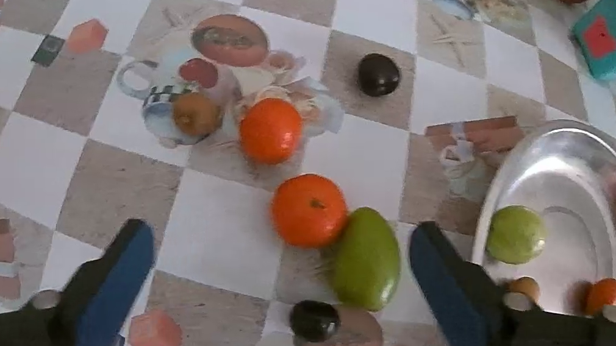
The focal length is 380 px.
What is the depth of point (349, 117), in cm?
24.0
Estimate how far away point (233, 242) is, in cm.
20.2
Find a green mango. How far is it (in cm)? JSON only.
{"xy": [364, 278], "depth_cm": 17.3}
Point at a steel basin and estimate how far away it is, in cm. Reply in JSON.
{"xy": [568, 173], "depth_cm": 24.2}
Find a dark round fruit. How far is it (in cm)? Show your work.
Location: (378, 74)
Edge pixels: (379, 53), (379, 96)
Span in the image = 96 − 53 = 43 px
Physical span ≈ 2.8 cm
Distance from the camera = focal length × physical span ÷ span in the image = 380 × 2.8 ÷ 43 = 24.7 cm
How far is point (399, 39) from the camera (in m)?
0.267
